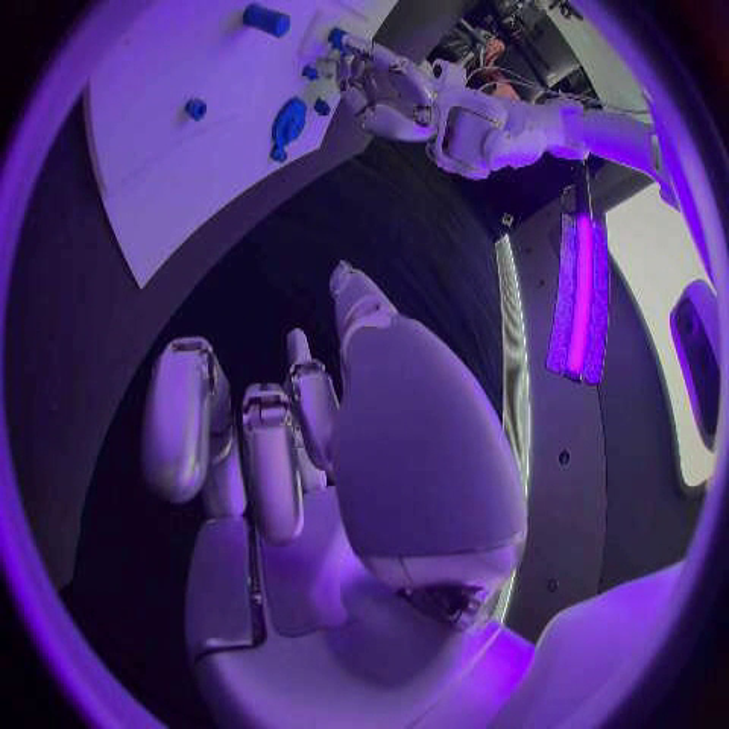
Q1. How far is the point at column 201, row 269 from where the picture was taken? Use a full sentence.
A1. From where the picture was taken, the point at column 201, row 269 is about 26.0 centimetres away.

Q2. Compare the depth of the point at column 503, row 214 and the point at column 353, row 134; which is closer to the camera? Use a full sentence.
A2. In this photo, of the point at column 503, row 214 and the point at column 353, row 134, the one closer to the camera is the point at column 353, row 134.

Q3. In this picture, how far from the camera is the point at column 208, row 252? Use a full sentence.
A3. Along the camera's viewing axis, the point at column 208, row 252 is 25.7 centimetres out.

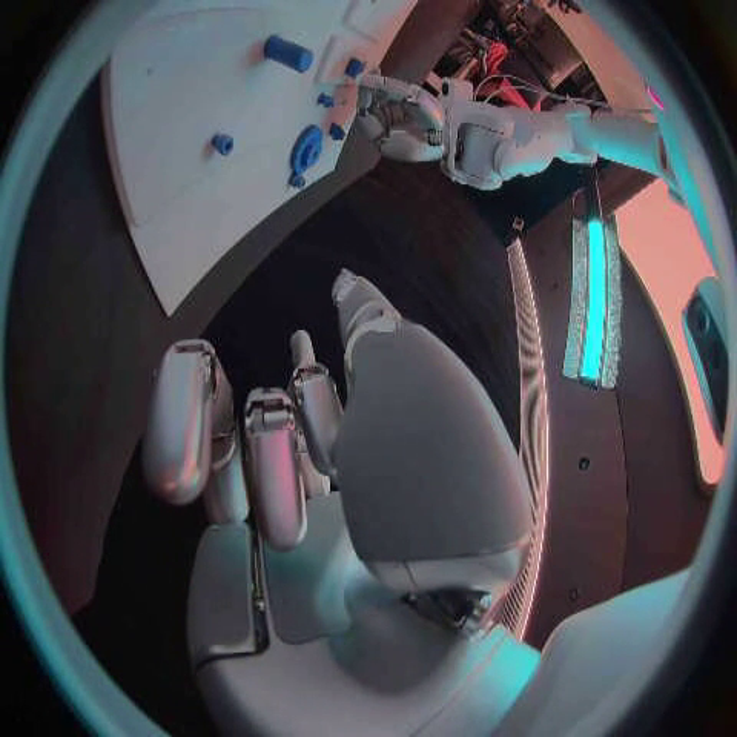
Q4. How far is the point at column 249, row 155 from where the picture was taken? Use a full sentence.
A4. From where the picture was taken, the point at column 249, row 155 is about 15.0 centimetres away.

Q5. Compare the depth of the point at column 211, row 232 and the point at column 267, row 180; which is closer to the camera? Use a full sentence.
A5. In this photo, of the point at column 211, row 232 and the point at column 267, row 180, the one closer to the camera is the point at column 211, row 232.

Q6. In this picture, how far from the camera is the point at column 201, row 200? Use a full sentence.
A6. Along the camera's viewing axis, the point at column 201, row 200 is 13.2 centimetres out.

